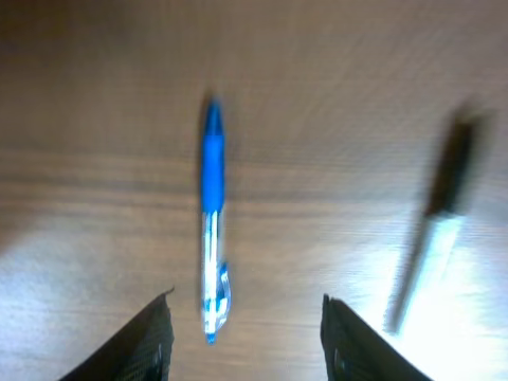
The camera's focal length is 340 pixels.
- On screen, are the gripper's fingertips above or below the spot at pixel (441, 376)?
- In the shot, the gripper's fingertips are above the spot at pixel (441, 376).
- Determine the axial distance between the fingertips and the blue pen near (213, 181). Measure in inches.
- Close to 3.5 in.
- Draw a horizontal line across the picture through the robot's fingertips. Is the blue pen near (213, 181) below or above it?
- The blue pen near (213, 181) appears above the robot's fingertips in the picture.
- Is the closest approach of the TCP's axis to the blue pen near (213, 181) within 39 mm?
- Yes
